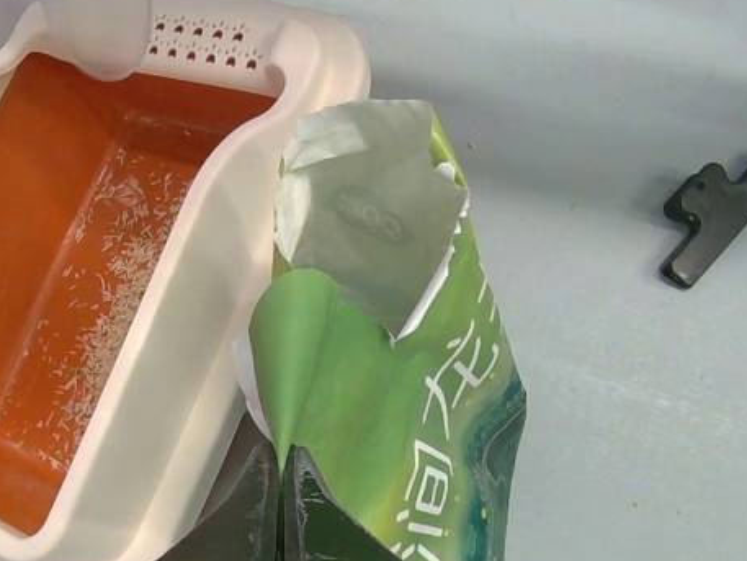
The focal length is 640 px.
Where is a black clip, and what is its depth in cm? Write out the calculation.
Location: (715, 205)
Opposite edges: (687, 180), (741, 228)
Span in the image = √((741 − 687)² + (228 − 180)²) = 72 px
Physical span ≈ 4.4 cm
Depth = focal length × physical span ÷ span in the image = 640 × 4.4 ÷ 72 = 39.1 cm
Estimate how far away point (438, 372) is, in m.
0.22
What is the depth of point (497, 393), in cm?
26.5
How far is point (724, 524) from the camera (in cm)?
36.1
